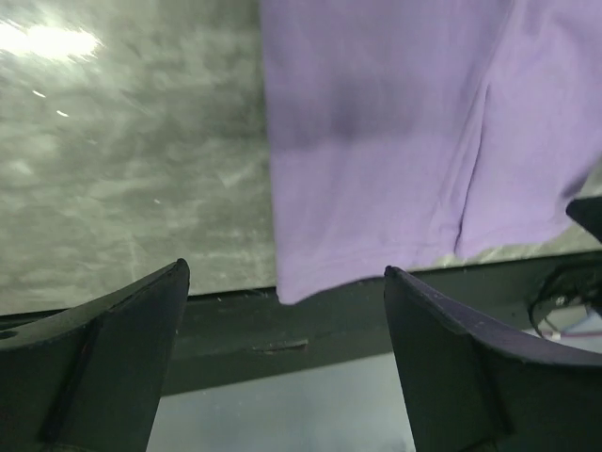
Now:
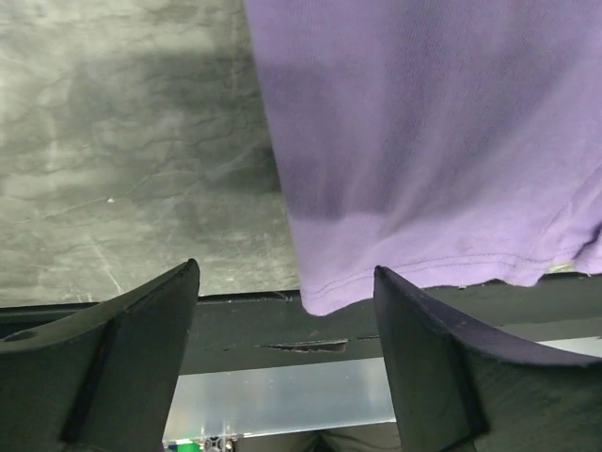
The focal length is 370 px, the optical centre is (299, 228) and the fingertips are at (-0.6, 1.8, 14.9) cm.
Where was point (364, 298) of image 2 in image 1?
[321, 289]
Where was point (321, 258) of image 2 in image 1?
[293, 245]
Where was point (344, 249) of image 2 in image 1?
[309, 238]
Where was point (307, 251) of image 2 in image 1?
[284, 238]
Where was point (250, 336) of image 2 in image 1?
[230, 340]
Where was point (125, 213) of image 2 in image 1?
[163, 212]
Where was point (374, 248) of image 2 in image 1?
[327, 239]
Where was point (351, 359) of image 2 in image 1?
[310, 366]
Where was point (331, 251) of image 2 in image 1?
[300, 240]
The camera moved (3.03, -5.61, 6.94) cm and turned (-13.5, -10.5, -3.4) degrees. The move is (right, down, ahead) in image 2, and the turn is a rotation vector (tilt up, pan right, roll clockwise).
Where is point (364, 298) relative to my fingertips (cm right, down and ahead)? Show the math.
Same point in image 1: (321, 289)
Lens distortion: small
Without the rotation = (321, 289) rotated by (13.5, 10.5, 3.4) degrees = (389, 205)
Parallax in y = 205 − 298 = -93 px
Pixels from centre = 205 − 228 = -23 px
Depth = (focal length × move down − pixels from centre × move ahead) / parallax = (370 × (-5.61) − (-23) × 6.94) / (-93) = (-2075.7 − (-159.62)) / (-93) = -1916.08 / (-93) = 20.6 cm
Right of the camera = (x − centre x) × depth / focal length = (364 − 299) × 20.6 / 370 = 3.6 cm
Down from the camera = (y − centre y) × depth / focal length = (298 − 228) × 20.6 / 370 = 3.9 cm
Offset = (right, down, depth) − fingertips = (3.6, 3.9, 20.6) − (-0.6, 1.8, 14.9) = (4.2, 2.1, 5.7) cm
Would the fingertips close on that exact spot? no
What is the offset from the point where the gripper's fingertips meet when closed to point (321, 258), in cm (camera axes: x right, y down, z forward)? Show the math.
Same point in image 1: (293, 245)
Lens distortion: small
Without the rotation = (293, 245) rotated by (13.5, 10.5, 3.4) degrees = (364, 158)
Parallax in y = 158 − 258 = -100 px
Pixels from centre = 158 − 228 = -70 px
Depth = (focal length × move down − pixels from centre × move ahead) / parallax = (370 × (-5.61) − (-70) × 6.94) / (-100) = (-2075.7 − (-485.8)) / (-100) = -1589.9 / (-100) = 15.9 cm
Right of the camera = (x − centre x) × depth / focal length = (321 − 299) × 15.9 / 370 = 0.9 cm
Down from the camera = (y − centre y) × depth / focal length = (258 − 228) × 15.9 / 370 = 1.3 cm
Offset = (right, down, depth) − fingertips = (0.9, 1.3, 15.9) − (-0.6, 1.8, 14.9) = (1.5, -0.5, 1.0) cm
Would the fingertips close on that exact spot? maybe
